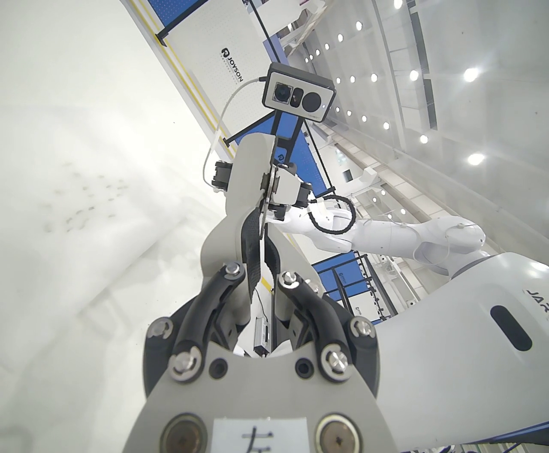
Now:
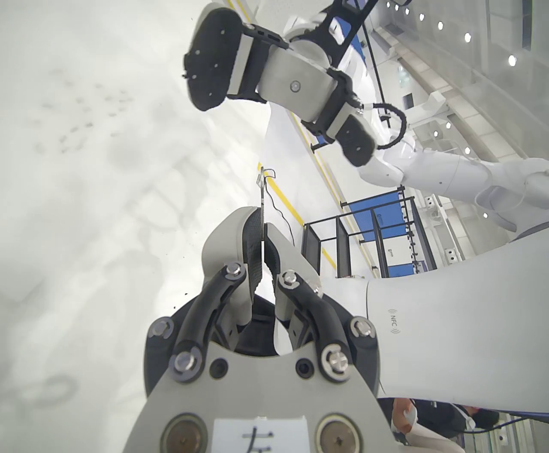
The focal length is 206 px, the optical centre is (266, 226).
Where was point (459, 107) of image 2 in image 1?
[389, 178]
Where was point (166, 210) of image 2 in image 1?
[151, 280]
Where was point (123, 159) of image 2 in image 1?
[118, 236]
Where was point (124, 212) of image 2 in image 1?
[115, 283]
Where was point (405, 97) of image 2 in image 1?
[345, 172]
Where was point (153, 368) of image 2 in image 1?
on the gripper
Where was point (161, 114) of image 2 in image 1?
[150, 197]
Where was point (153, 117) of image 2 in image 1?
[144, 200]
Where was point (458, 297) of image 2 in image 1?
[416, 338]
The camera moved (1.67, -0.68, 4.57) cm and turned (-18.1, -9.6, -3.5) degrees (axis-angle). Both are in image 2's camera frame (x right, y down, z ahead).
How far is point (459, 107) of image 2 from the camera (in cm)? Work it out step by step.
Match in image 1: (389, 178)
Lens distortion: too large to triangulate
Depth ≈ 428.2 cm
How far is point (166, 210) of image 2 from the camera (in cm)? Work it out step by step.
Match in image 1: (151, 280)
Lens distortion: small
Corrected for the turn = (151, 280) rotated by (18.1, 9.6, 3.5) degrees = (194, 207)
Parallax in x = 194 - 166 = 28 px
Pixels from centre = 194 - 266 = -72 px
Depth = (focal length · move right - pixels from centre · move ahead) / parallax = (206 · 1.67 - (-72) · 4.57) / 28 = (344.02 - (-329.04)) / 28 = 673.06 / 28 = 24.0 cm
